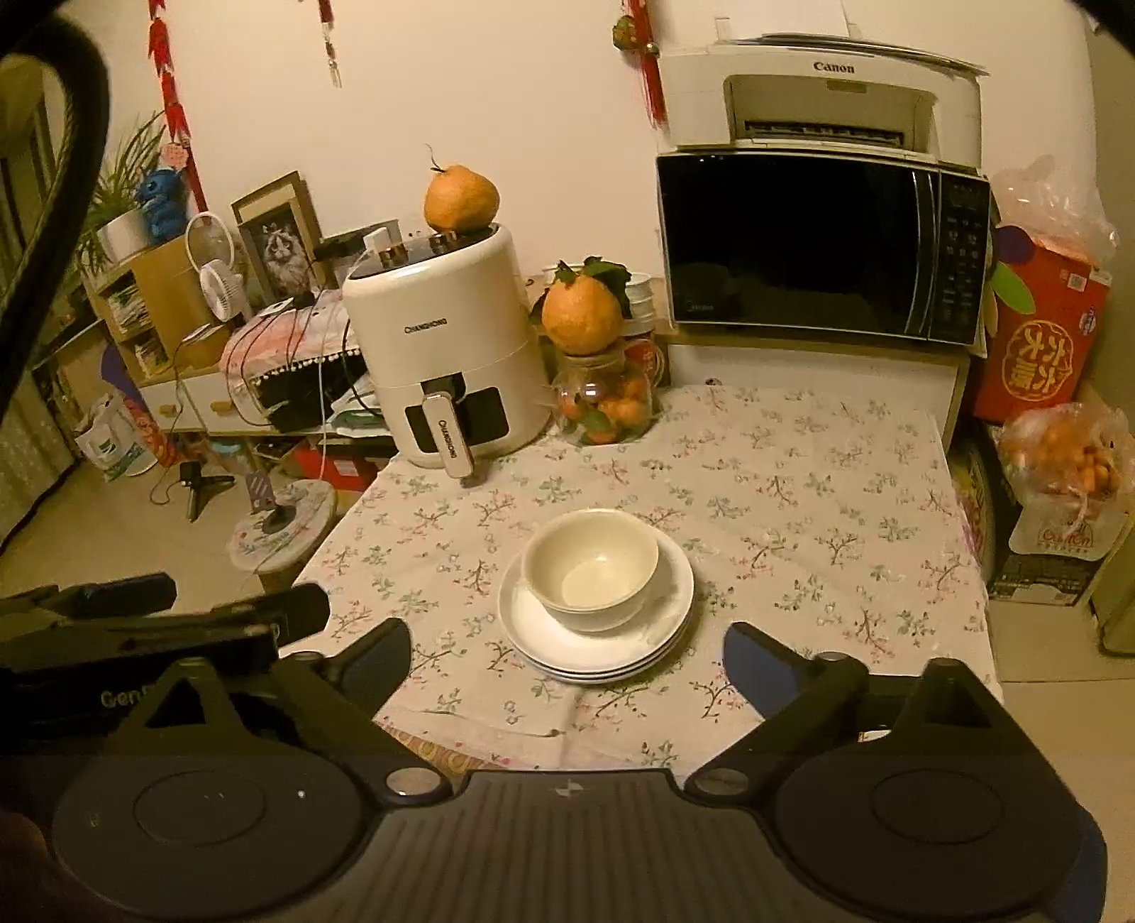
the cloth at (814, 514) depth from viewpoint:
54.7 cm.
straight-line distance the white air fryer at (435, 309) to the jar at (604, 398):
25.3 cm.
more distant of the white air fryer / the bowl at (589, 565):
The white air fryer.
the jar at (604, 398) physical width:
13.2 cm.
